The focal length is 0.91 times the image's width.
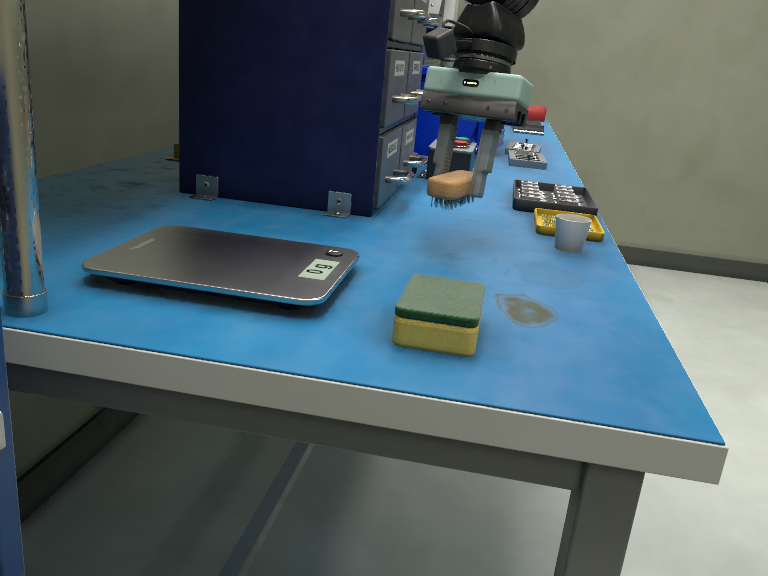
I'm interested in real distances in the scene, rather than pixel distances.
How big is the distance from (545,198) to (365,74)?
17.28 inches

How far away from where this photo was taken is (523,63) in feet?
12.35

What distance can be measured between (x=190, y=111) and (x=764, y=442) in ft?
6.46

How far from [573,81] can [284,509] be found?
295.3 centimetres

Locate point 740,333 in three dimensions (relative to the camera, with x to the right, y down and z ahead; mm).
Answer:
(1545, 197, 3035)

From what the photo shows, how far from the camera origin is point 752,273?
3.87 metres

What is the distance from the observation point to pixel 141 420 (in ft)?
6.30

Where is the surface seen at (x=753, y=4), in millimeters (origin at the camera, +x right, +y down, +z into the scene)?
(1843, -1414, 3492)

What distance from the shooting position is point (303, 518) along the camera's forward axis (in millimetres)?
1586

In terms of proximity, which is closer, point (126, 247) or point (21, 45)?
point (21, 45)

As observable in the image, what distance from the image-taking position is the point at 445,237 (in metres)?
0.88

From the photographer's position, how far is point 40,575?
4.436 ft

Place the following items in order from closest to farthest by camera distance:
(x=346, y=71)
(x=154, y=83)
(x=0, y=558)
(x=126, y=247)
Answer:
1. (x=0, y=558)
2. (x=126, y=247)
3. (x=346, y=71)
4. (x=154, y=83)

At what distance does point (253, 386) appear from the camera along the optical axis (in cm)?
49.0

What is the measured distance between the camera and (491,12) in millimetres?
729

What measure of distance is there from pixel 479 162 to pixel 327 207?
0.26m

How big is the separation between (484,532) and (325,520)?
14.30 inches

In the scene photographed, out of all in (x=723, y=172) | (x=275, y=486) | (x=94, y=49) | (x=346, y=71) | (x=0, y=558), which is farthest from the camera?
(x=723, y=172)

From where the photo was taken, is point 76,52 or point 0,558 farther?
point 76,52

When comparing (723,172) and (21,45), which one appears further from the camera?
(723,172)

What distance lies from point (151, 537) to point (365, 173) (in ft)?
3.25

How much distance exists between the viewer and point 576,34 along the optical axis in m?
3.68

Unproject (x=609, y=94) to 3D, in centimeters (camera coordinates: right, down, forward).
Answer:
(120.3, -103.2, 373.5)
